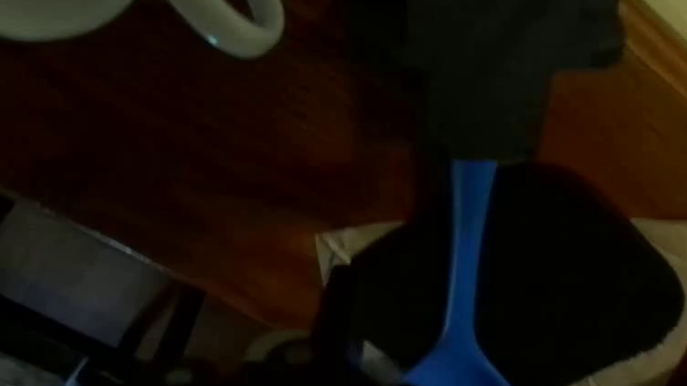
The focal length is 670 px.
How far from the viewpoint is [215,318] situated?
1.751 m

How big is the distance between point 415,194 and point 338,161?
0.040 meters

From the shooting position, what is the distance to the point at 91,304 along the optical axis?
183.5 centimetres

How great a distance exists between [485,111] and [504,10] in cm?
3.6

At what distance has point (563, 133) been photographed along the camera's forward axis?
0.292 metres

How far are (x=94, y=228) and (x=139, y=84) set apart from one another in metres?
0.097

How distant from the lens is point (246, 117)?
1.014 feet

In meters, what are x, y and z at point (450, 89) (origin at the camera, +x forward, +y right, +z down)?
(0.226, 0.036, -0.035)

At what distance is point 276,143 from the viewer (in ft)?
1.037

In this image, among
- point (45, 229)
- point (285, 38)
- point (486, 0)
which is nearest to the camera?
point (486, 0)

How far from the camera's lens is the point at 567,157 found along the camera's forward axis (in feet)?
0.984

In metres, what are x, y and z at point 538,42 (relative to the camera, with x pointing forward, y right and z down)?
(0.213, 0.063, -0.049)

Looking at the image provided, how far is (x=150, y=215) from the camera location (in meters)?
0.356

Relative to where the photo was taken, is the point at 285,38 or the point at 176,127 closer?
the point at 285,38

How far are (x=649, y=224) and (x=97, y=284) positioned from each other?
1679 millimetres

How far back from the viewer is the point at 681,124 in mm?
284

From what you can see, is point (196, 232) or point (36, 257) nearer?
point (196, 232)

